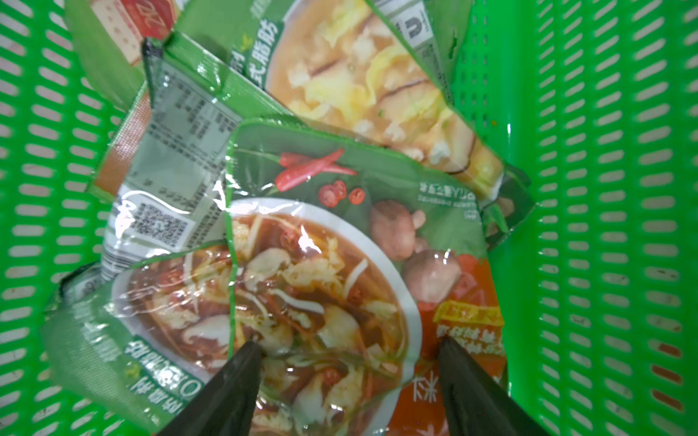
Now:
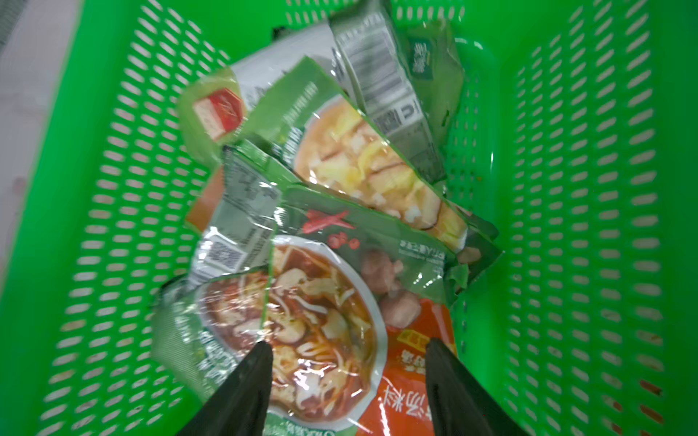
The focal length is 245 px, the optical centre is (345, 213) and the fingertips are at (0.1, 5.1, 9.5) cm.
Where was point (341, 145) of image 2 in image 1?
[340, 51]
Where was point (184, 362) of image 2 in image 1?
[110, 385]
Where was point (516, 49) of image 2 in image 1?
out of view
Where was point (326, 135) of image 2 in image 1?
[317, 36]
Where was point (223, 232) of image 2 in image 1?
[152, 189]
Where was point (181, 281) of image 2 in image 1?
[92, 269]
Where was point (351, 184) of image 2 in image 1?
[356, 111]
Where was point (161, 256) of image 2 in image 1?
[63, 241]
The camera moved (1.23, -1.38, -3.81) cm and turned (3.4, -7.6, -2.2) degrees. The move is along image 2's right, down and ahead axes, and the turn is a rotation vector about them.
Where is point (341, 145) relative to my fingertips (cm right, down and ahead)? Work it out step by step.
Match in image 1: (340, 51)
Lens distortion: small
Without the rotation = (340, 51) rotated by (-3.4, 7.6, 2.2) degrees = (378, 71)
Shift in y = 71 - 145 = -74 px
Pixels from centre = 71 - 213 = -142 px
Depth = (focal length · move down - pixels from centre · move ahead) / shift = (245 · (-1.38) - (-142) · (-3.81)) / (-74) = (-338.1 - 541.02) / (-74) = -879.12 / (-74) = 11.9 cm
Right of the camera ≈ -0.2 cm
Down from the camera ≈ -3.1 cm
Offset = (right, down, depth) - fingertips = (-0.2, -3.1, 11.9) - (0.1, 5.1, 9.5) = (-0.3, -8.2, 2.4) cm
Is that point where the fingertips would close? no
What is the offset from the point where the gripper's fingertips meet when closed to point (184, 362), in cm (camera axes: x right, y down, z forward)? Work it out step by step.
Match in image 1: (110, 385)
Lens distortion: small
Without the rotation = (110, 385) rotated by (-3.4, 7.6, 2.2) degrees = (152, 379)
Shift in x = 152 - 184 = -32 px
Pixels from centre = 152 - 345 = -193 px
Depth = (focal length · move right - pixels from centre · move ahead) / shift = (245 · 1.23 - (-193) · (-3.81)) / (-32) = (301.35 - 735.33) / (-32) = -433.98 / (-32) = 13.6 cm
Right of the camera ≈ -9.0 cm
Down from the camera ≈ 7.8 cm
Offset = (right, down, depth) - fingertips = (-9.0, 7.8, 13.6) - (0.1, 5.1, 9.5) = (-9.1, 2.7, 4.1) cm
Is that point where the fingertips would close? no
